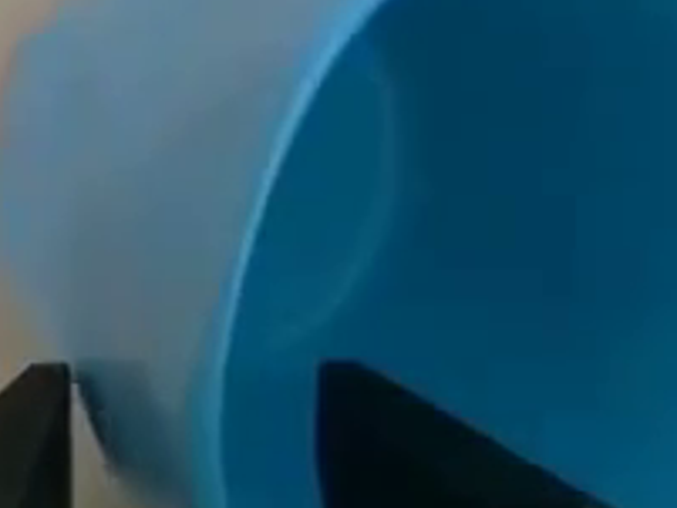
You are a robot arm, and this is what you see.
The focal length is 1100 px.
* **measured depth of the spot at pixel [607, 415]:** 0.15 meters
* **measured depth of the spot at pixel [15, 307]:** 0.17 meters
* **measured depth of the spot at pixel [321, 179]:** 0.17 meters
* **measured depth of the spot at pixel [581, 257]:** 0.15 meters
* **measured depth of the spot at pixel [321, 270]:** 0.17 meters
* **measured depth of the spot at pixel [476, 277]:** 0.16 meters
